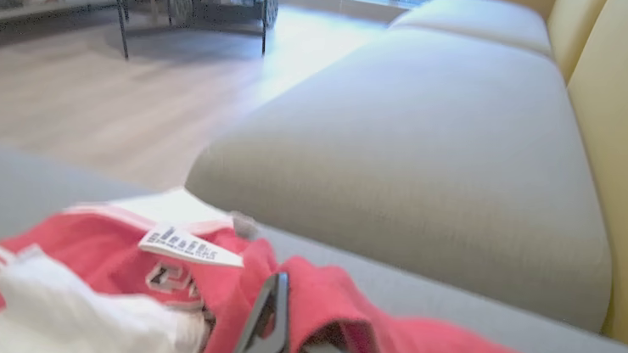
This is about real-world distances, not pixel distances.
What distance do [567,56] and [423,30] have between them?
1.491ft

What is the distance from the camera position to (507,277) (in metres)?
0.470

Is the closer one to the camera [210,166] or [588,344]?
[588,344]

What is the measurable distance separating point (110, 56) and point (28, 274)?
2109 millimetres

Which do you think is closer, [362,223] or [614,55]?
[362,223]

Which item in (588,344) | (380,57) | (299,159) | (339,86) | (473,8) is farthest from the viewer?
(473,8)

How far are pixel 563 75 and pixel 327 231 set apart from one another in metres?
1.208

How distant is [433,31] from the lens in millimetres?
1406

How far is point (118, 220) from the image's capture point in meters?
0.313

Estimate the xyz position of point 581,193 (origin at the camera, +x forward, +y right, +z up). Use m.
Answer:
(0.585, 0.357, -0.025)

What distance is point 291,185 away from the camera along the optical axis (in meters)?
0.543

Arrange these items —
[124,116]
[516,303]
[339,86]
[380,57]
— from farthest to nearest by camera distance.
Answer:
1. [124,116]
2. [380,57]
3. [339,86]
4. [516,303]

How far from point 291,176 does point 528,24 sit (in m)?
1.625

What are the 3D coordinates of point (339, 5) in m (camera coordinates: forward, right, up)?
(3.727, 0.202, 1.375)

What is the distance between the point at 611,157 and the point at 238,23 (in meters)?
2.524

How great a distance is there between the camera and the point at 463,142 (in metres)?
0.655

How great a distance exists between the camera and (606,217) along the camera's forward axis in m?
0.631

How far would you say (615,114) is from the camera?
2.588ft

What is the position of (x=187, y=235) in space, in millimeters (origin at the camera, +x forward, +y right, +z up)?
(289, -89, -41)

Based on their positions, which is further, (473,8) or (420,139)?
(473,8)

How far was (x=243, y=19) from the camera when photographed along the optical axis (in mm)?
2848

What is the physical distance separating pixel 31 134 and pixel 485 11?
1800mm

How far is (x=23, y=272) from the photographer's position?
8.89 inches
